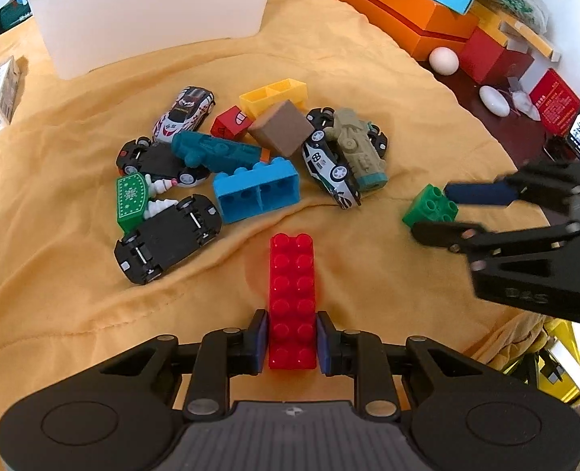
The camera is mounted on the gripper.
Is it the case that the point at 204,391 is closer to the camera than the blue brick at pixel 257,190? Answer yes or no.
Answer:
yes
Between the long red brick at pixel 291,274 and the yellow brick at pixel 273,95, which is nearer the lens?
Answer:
The long red brick is closer to the camera.
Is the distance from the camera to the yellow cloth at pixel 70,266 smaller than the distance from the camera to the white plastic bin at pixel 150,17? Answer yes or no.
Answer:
yes
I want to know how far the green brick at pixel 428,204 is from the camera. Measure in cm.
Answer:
19.2 centimeters from the camera.
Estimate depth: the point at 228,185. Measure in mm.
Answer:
Maybe 169 millimeters.
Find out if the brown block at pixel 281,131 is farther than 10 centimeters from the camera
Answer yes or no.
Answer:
yes
